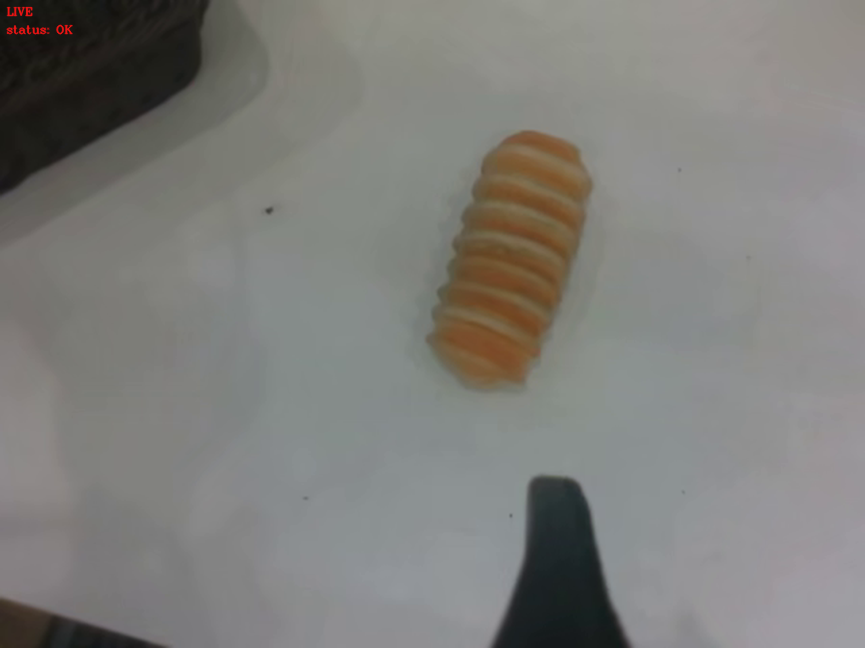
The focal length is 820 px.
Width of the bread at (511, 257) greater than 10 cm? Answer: No
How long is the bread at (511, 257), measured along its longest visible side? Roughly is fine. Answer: That's around 14 cm.
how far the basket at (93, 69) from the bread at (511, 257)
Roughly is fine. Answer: They're about 25 cm apart.
